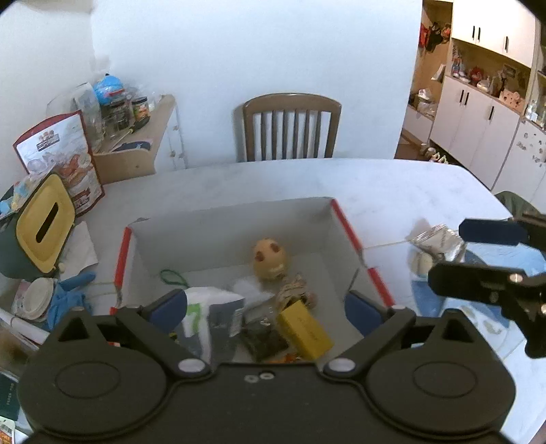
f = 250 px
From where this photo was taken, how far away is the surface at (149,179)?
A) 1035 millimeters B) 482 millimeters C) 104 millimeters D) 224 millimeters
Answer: B)
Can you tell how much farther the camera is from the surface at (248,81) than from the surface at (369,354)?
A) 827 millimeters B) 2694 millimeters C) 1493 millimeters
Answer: A)
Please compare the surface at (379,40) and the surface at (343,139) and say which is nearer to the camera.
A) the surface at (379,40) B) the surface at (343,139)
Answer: A)
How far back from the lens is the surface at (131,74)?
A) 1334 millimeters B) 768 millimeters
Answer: B)
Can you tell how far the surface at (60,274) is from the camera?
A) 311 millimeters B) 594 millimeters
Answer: A)
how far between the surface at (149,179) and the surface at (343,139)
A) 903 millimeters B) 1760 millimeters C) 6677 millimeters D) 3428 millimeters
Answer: A)
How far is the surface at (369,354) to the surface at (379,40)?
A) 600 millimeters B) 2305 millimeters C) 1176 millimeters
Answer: C)
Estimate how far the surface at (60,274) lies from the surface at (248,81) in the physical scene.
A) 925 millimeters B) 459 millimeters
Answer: A)
